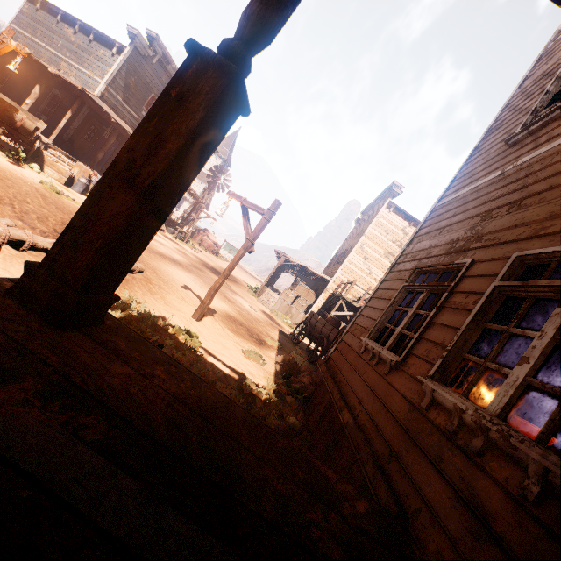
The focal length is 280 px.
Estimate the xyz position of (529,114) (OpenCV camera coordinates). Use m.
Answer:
(3.90, -2.61, 4.41)

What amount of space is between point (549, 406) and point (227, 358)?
6.66 meters

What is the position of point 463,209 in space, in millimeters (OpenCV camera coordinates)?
(2917, -1140, 4477)

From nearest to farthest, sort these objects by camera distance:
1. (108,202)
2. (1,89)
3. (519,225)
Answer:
(108,202), (519,225), (1,89)

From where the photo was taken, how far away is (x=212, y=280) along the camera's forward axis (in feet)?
45.0

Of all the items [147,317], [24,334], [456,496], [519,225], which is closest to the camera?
[24,334]

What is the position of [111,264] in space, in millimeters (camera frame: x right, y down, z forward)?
(-928, -89, 1543)

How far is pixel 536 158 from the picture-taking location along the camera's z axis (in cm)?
346

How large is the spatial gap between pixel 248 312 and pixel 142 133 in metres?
11.0

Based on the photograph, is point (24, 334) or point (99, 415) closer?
point (99, 415)

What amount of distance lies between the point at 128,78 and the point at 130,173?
1906 centimetres

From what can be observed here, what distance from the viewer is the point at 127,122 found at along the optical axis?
55.2 ft

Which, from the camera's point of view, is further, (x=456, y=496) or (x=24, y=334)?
(x=456, y=496)

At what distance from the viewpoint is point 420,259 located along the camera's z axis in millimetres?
4785

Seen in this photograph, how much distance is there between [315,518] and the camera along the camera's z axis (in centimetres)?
138

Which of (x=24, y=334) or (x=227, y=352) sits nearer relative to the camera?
(x=24, y=334)

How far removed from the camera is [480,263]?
3.12 m

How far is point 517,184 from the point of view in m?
3.47

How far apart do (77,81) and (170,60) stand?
16.9 ft

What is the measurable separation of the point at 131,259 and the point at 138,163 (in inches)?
21.6

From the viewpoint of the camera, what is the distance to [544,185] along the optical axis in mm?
2957

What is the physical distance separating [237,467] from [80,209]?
1541mm

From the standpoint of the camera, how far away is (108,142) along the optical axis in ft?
48.2
